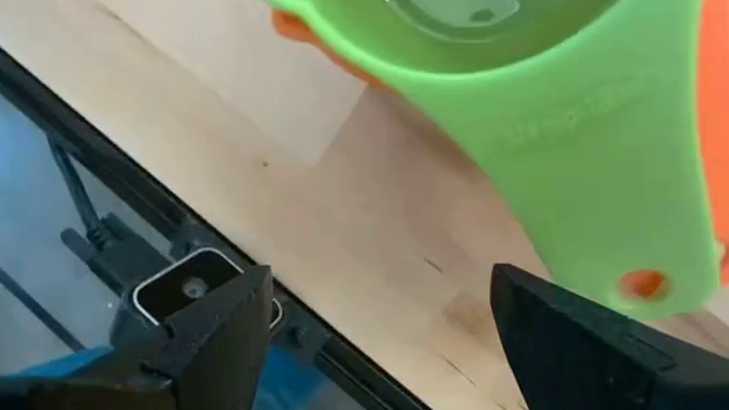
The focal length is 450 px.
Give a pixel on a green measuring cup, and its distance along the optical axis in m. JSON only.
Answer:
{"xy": [473, 26], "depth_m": 0.123}

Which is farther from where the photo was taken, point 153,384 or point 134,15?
point 134,15

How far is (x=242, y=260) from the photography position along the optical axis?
18.4cm

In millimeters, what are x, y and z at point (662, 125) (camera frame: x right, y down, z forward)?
(53, -14, 81)

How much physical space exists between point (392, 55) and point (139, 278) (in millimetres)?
125

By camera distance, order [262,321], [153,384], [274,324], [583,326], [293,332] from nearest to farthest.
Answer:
1. [153,384]
2. [583,326]
3. [262,321]
4. [274,324]
5. [293,332]

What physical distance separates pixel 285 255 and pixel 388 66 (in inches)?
4.34

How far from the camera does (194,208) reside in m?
0.190

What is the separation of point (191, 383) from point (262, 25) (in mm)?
132

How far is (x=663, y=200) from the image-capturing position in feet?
0.286

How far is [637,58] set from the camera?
78 millimetres

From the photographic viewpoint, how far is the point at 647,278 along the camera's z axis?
0.324ft

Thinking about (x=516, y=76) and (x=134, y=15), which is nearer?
(x=516, y=76)

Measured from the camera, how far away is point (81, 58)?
0.619ft

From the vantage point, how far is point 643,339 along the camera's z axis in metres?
0.069

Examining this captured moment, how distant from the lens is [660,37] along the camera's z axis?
2.99 inches

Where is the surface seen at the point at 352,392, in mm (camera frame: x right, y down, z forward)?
(-5, 80, 188)
